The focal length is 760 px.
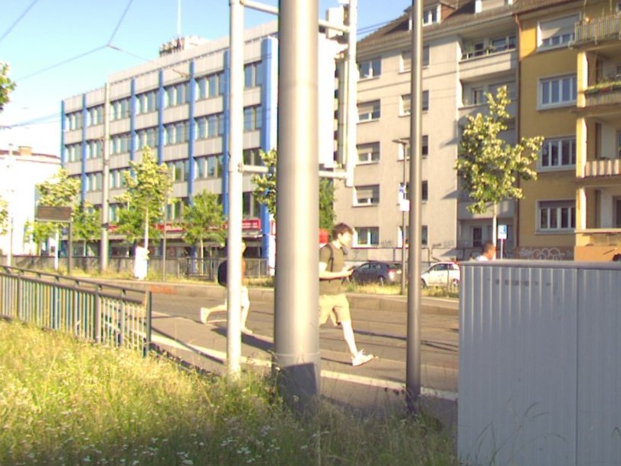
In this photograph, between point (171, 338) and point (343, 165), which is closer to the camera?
point (171, 338)

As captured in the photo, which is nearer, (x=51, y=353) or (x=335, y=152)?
(x=51, y=353)

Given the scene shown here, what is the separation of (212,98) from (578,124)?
36.3 meters

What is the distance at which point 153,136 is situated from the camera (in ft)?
239

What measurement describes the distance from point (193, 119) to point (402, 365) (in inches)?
2354

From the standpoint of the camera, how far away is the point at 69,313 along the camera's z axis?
1167 cm

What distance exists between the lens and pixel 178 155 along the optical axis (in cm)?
6871

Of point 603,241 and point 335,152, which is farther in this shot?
point 335,152

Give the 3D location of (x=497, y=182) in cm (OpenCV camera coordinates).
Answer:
(557, -144, 2223)

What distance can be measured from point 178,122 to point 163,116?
264cm

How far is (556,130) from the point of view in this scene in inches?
1582

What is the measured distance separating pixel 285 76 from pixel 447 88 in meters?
41.3

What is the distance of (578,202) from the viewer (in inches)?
1429

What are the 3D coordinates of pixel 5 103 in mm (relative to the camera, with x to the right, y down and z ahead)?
(-4834, -2016, 12964)

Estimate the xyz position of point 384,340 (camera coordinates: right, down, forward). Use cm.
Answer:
(125, 176, 1276)

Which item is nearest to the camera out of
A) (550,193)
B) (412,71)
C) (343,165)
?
(412,71)

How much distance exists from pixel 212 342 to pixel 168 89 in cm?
6140

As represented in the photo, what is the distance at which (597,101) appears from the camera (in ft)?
118

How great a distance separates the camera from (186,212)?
58.3 meters

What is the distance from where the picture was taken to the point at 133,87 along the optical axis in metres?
75.1

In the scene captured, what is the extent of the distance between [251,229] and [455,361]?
165 ft

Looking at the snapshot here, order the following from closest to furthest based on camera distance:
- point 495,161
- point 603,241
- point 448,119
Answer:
point 495,161
point 603,241
point 448,119

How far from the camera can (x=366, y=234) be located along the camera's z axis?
168 ft
